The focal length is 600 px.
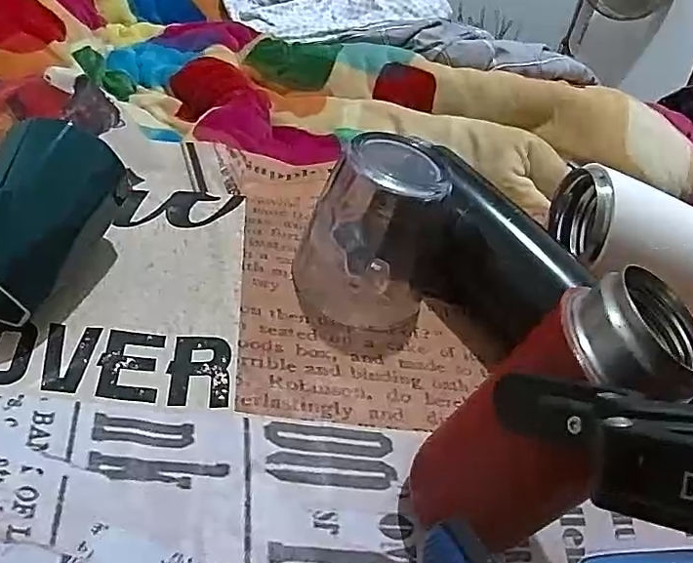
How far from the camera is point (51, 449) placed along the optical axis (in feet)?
0.707

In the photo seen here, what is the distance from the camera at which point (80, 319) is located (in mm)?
272

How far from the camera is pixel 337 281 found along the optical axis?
304 mm

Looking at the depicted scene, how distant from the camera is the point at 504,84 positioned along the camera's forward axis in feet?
2.549

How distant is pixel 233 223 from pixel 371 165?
107mm

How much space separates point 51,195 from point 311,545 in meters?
0.190

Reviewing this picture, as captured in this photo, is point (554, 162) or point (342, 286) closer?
point (342, 286)

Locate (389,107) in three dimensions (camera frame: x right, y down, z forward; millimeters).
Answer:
(62, -220, 745)

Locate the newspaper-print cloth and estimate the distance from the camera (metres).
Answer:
(101, 419), 0.234 metres

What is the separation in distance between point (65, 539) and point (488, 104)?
734 mm

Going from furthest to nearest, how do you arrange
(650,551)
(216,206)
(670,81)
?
(670,81) → (216,206) → (650,551)

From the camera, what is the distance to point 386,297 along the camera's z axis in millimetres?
309

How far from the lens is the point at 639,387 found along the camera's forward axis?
0.161 metres

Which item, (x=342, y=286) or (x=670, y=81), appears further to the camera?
(x=670, y=81)

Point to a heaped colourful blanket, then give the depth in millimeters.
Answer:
[160,28], 831 millimeters

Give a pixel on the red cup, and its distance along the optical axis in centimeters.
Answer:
[488, 475], 19.4 centimeters

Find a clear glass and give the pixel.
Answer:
(370, 243)

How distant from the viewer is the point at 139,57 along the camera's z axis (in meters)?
0.742

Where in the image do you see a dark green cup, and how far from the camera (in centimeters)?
(43, 223), 24.2 centimeters

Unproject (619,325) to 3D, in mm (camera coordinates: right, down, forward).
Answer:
(82, 10, 166)

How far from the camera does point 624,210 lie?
1.163 ft

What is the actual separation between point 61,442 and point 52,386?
0.099 ft
